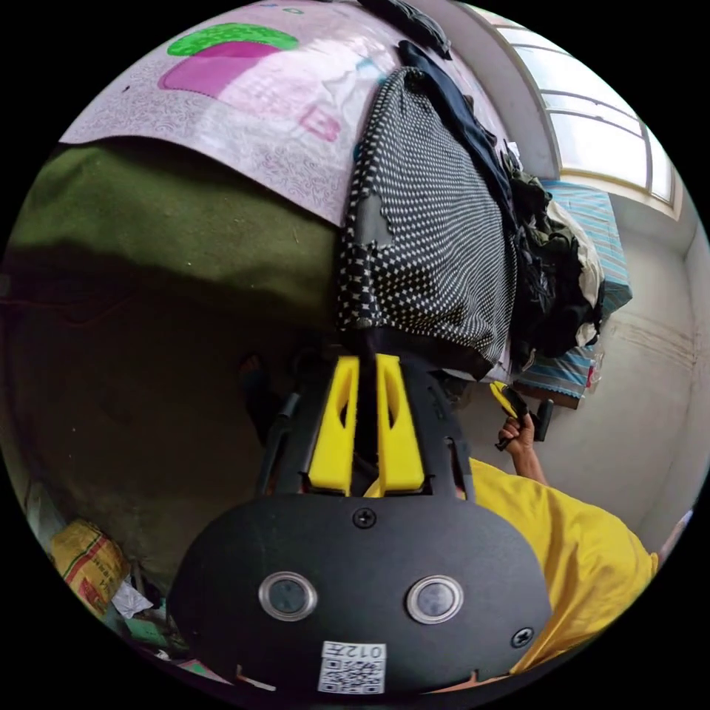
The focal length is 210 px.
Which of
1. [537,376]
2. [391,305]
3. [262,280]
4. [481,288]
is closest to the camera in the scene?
[262,280]

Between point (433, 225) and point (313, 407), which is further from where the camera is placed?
point (433, 225)

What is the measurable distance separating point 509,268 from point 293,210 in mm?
735

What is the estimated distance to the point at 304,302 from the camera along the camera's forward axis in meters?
0.172

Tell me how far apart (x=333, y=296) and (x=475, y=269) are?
14.22 inches

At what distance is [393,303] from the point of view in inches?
8.85

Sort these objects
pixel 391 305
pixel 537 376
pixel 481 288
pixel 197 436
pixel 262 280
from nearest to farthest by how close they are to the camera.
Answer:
pixel 262 280 → pixel 391 305 → pixel 481 288 → pixel 197 436 → pixel 537 376

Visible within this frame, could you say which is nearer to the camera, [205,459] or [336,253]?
[336,253]

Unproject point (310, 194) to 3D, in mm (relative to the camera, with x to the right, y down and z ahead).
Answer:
(-38, -132, 130)

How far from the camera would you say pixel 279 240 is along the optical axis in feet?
0.433

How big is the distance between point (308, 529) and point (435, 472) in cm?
4.5

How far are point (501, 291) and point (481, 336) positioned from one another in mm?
293

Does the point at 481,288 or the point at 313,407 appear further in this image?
the point at 481,288

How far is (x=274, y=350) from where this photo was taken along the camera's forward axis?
2.946 ft

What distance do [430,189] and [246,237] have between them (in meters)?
0.246

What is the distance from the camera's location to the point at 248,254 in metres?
0.122

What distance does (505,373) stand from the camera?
1.023m

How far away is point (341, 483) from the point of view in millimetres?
62

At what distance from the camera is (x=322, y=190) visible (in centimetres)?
13.5

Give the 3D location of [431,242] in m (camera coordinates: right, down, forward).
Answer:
(0.094, -0.154, 0.234)

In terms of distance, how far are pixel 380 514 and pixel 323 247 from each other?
177 millimetres

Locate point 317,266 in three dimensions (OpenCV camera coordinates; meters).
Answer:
(-0.034, -0.078, 0.159)

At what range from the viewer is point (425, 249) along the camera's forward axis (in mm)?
228
